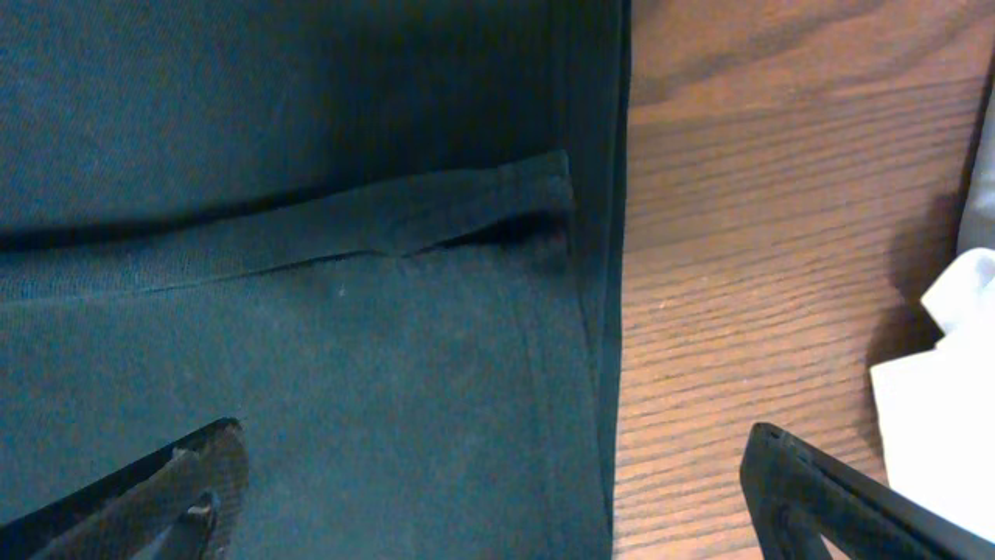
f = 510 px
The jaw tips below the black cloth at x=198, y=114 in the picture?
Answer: Yes.
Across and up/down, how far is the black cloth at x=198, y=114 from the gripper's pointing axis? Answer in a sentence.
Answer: Aligning the claw with the black cloth at x=198, y=114 in the gripper frame takes 8.1 cm to the left and 5.5 cm up.
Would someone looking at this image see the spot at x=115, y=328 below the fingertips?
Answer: No.
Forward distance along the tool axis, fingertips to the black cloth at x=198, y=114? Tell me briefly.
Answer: Something like 7.1 cm.
